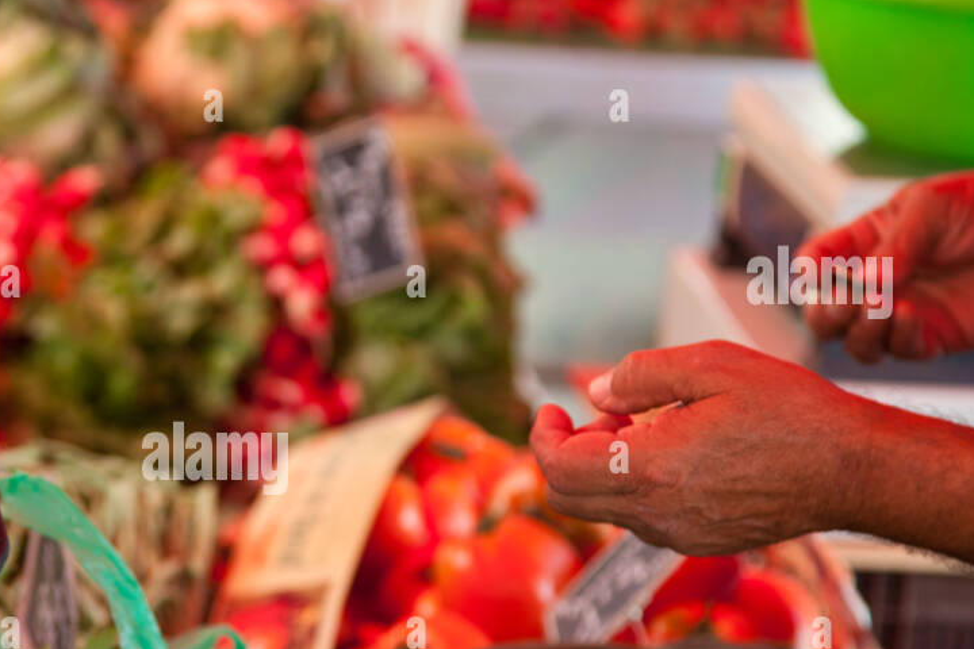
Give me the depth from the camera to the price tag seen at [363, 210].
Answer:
~5.7 ft
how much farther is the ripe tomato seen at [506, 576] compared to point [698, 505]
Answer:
~1.5 ft
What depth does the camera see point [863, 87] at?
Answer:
~5.1 ft
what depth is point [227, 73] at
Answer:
~6.5 ft
